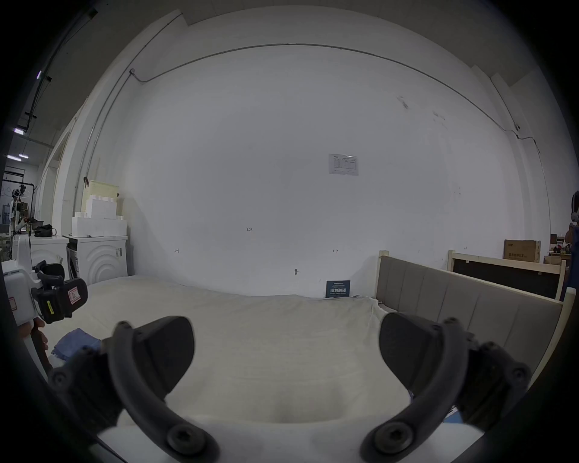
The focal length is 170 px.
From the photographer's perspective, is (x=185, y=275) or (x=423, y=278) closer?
(x=423, y=278)

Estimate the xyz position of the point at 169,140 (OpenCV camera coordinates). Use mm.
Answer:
(-1148, -876, 1224)

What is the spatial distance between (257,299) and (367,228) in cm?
91.0

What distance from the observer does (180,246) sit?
1.210 metres

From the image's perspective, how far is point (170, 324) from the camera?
0.061m

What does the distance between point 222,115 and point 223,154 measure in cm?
40.9

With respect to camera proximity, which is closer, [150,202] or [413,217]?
[413,217]

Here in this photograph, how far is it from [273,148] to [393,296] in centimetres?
127.3

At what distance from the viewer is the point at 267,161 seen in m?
1.188

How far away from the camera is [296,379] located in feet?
1.280

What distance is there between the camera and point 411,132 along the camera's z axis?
1130mm

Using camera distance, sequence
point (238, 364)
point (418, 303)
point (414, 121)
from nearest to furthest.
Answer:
point (238, 364) → point (418, 303) → point (414, 121)

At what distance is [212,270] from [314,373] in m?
1.039

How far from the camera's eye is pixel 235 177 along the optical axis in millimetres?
1197

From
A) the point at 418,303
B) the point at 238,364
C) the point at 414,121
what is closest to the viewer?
the point at 238,364

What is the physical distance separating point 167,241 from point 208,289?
0.543 m

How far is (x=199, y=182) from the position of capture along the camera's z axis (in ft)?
3.962

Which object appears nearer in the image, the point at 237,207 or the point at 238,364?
the point at 238,364

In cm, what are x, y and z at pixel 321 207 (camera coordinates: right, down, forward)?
(22.4, -16.9, 117.5)

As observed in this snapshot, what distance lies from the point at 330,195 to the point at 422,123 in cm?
130.0

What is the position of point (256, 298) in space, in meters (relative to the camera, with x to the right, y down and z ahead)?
(-0.219, 0.439, 1.068)

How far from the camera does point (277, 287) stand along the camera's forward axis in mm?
1177

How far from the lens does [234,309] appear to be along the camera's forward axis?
0.865 m
